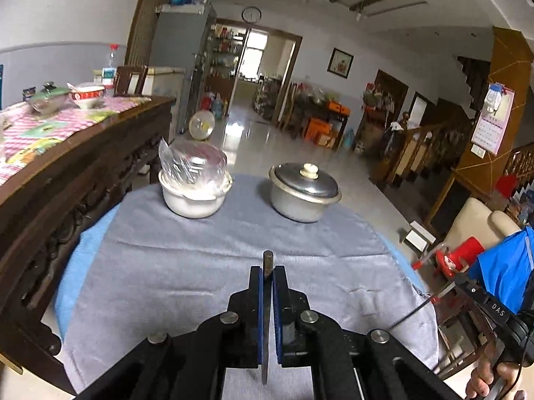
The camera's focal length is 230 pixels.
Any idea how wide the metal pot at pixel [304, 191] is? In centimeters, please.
19.5 centimeters
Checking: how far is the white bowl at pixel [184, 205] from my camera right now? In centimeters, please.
49.8 centimeters
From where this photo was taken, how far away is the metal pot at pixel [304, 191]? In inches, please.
23.0 inches
